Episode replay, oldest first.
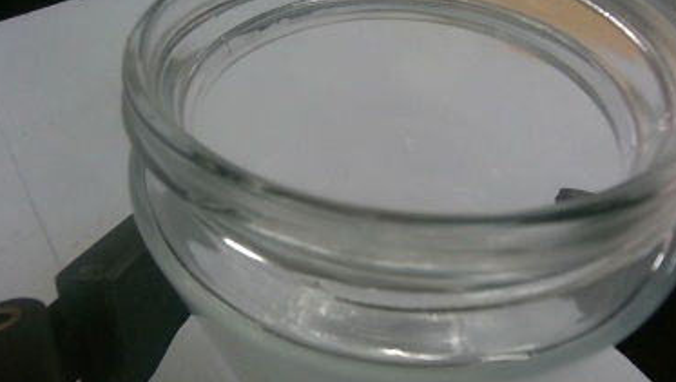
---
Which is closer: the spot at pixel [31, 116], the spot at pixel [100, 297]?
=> The spot at pixel [100, 297]
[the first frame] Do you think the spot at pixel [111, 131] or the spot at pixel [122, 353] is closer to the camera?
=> The spot at pixel [122, 353]
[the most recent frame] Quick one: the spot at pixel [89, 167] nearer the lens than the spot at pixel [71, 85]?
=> Yes
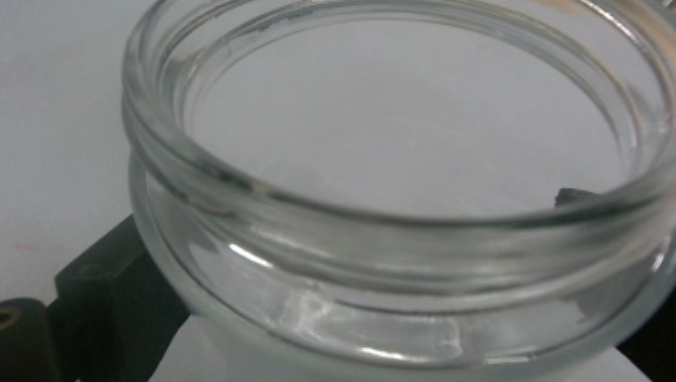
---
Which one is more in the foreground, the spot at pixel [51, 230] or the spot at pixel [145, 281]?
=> The spot at pixel [145, 281]
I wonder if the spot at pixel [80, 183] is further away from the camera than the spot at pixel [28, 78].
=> No
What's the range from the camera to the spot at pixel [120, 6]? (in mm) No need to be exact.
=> 261 mm
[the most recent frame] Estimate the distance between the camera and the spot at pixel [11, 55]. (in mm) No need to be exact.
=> 229 mm
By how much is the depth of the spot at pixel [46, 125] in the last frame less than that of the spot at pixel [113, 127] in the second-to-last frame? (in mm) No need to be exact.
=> 48 mm
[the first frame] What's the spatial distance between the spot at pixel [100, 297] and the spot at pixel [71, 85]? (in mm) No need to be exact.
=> 269 mm
